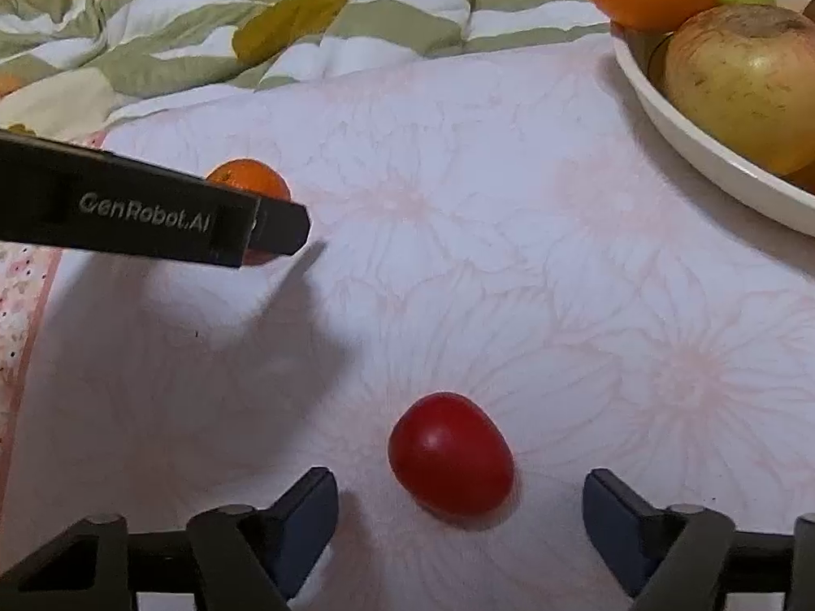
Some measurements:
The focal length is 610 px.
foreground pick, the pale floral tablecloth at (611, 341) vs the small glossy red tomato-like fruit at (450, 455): small glossy red tomato-like fruit
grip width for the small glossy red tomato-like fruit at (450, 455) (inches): 1.4
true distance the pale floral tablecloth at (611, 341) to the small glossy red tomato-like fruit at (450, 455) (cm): 7.1
